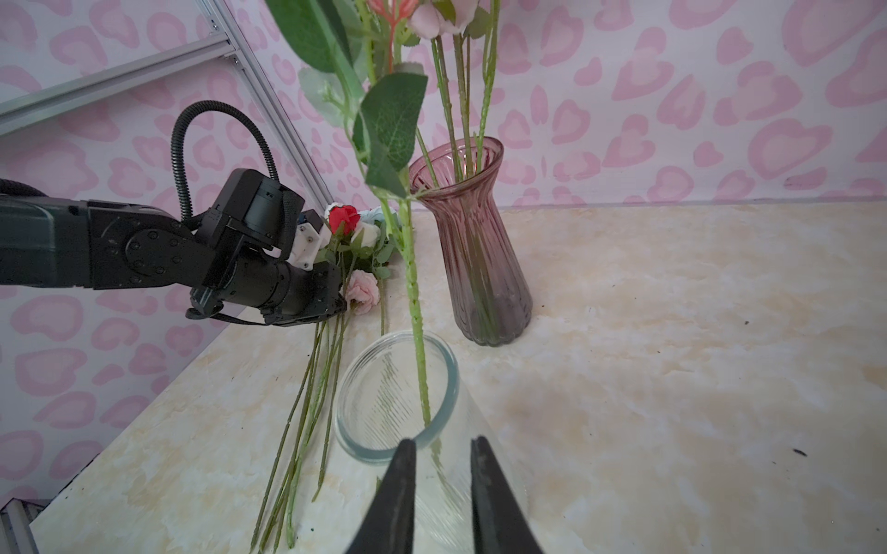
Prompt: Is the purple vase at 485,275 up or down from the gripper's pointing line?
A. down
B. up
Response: A

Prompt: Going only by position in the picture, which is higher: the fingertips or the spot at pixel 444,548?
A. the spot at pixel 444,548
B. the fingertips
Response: B

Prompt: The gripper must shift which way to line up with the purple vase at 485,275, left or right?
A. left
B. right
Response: B

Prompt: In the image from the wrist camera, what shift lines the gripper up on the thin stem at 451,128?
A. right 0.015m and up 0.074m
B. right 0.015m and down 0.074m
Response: A

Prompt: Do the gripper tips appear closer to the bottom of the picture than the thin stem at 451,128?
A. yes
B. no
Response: A

